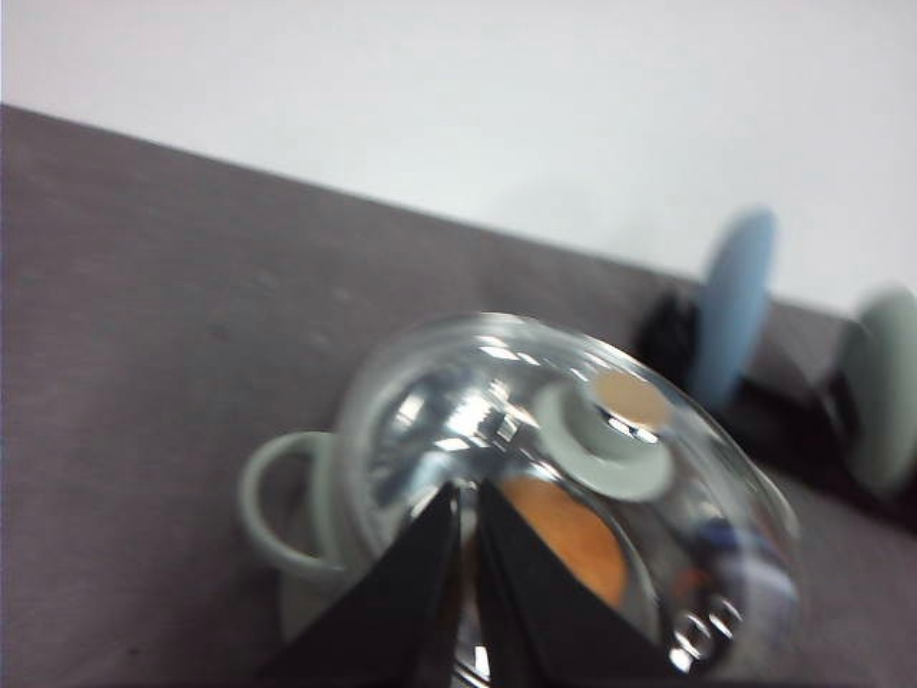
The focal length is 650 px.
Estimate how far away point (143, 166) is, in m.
0.66
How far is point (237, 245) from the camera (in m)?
0.62
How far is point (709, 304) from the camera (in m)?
0.59
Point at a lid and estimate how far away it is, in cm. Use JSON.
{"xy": [625, 476], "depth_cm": 29.4}
